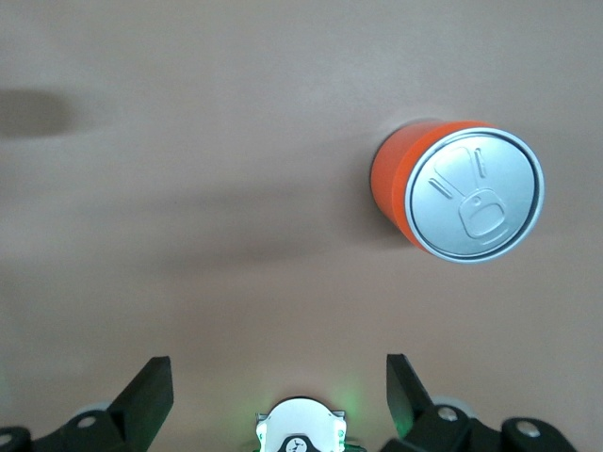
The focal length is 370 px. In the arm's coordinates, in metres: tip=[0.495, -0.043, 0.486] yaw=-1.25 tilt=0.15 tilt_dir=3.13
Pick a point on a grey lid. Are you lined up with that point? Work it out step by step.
Grey lid: at (474, 200)
Where the gripper would land: (308, 190)
Error right in the picture ≈ 0.201 m
Error up in the picture ≈ 0.019 m (measured parallel to the ground, though from here the point appears below the landing spot)
Picture right, in the arm's axes = (cos(yaw), sin(yaw)) = (cos(-1.25), sin(-1.25)) = (0.315, -0.949)
Picture up, in the arm's axes = (-sin(yaw), cos(yaw)) = (0.949, 0.315)
Move = error right * picture right + error up * picture up = 0.201 * (0.315, -0.949) + 0.019 * (0.949, 0.315) = (0.081, -0.185) m
New position = tip + move = (0.495, -0.043) + (0.081, -0.185) = (0.576, -0.228) m
Length of the move = sqrt(0.081^2 + (-0.185)^2) = 0.202 m
Lined up (within 0.02 m)? 0.202 >= 0.02, so no
